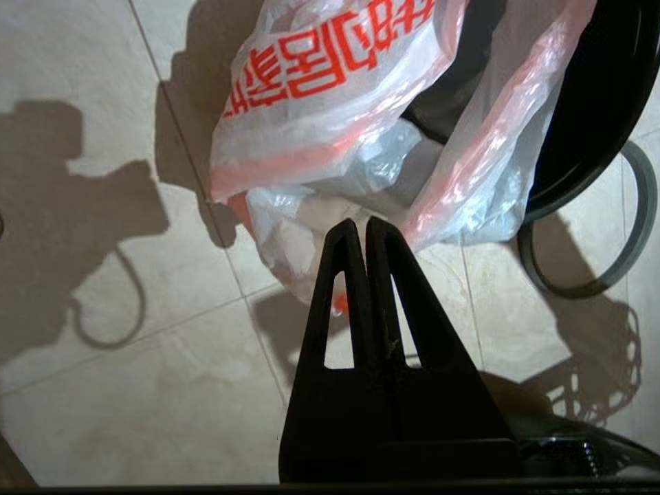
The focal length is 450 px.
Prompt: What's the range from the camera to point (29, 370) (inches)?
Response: Approximately 19 in

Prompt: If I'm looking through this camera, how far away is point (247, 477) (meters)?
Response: Approximately 0.62 m

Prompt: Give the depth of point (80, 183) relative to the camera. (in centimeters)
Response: Approximately 46 cm

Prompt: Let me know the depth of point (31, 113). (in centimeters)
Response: Approximately 42 cm

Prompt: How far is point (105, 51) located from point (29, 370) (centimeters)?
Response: Approximately 36 cm

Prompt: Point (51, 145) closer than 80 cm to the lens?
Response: Yes

